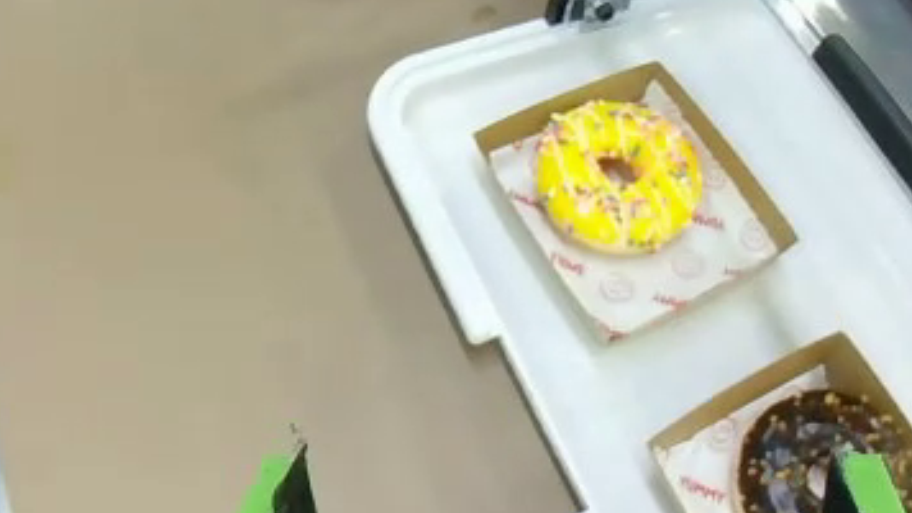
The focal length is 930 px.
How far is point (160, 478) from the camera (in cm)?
42.1
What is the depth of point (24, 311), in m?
0.452
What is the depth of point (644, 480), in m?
0.446
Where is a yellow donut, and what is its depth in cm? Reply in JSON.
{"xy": [618, 178], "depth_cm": 51.8}
